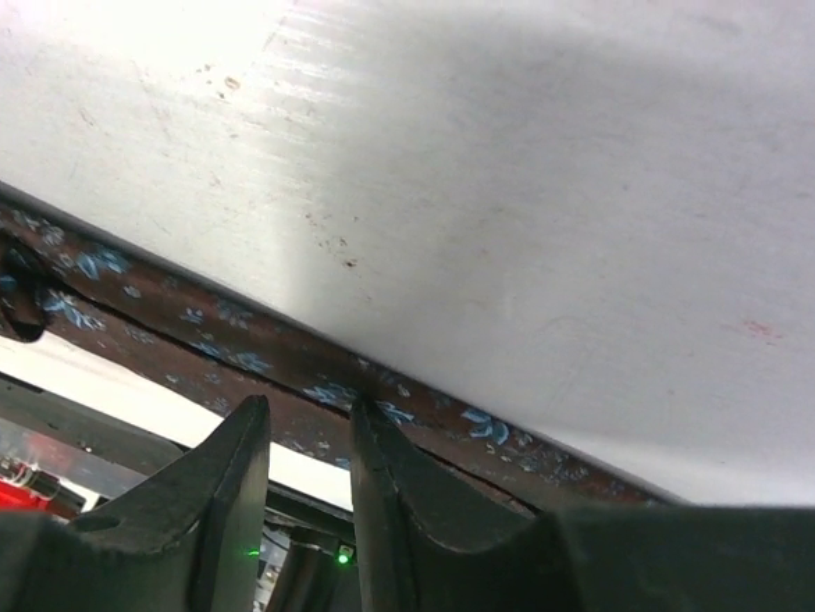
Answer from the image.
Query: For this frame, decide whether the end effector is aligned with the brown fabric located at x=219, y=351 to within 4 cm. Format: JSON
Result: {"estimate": true}
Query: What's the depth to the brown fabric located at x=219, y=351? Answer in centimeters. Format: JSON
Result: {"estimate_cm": 14.4}
